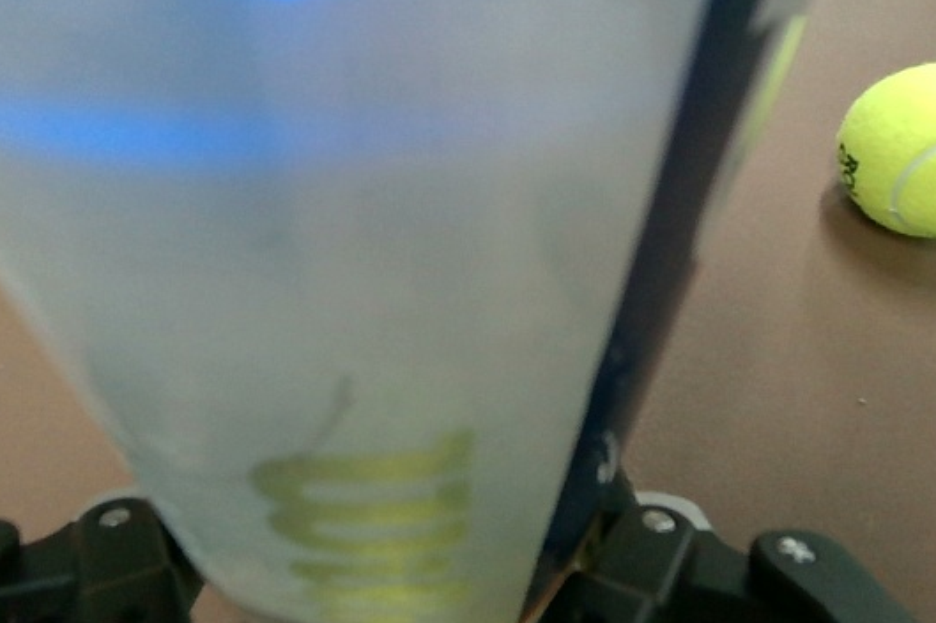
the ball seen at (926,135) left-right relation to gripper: Right
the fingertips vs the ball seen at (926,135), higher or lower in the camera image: Lower
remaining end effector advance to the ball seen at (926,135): 9 centimetres
